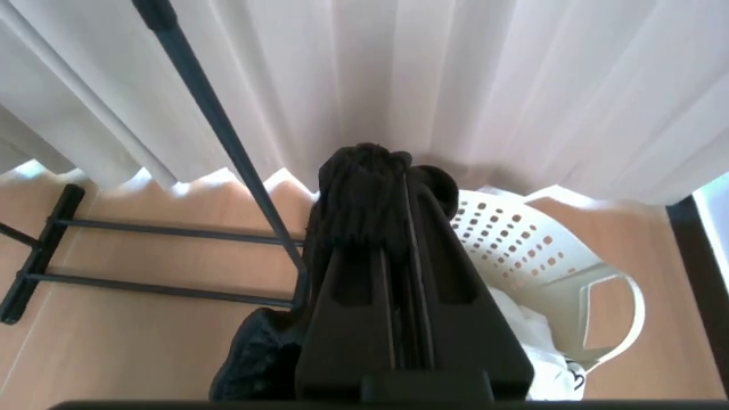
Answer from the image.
What is the Euclidean distance between the spot at pixel 79,116 and the spot at pixel 407,96 in cm? About 79.9 cm
Give an estimate of the distance between the spot at pixel 145,196 and the spot at pixel 31,355. Give it in cm. About 48.4 cm
I'd like the distance from the camera to the spot at pixel 31,355. Give it in cm. About 91.8 cm
Does the camera see the spot at pixel 79,116 from a shorter distance than the spot at pixel 327,91? True or false? False
Looking at this photo, what's the depth of the spot at pixel 407,96 in cm? About 73.4 cm
Is it the case that the spot at pixel 145,196 is closer to the camera than the spot at pixel 25,50? True or false? False
